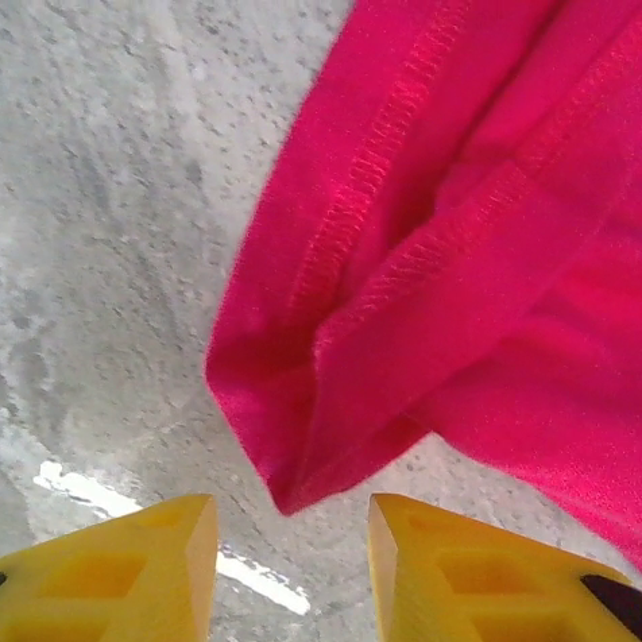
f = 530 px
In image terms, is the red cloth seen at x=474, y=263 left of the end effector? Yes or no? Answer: no
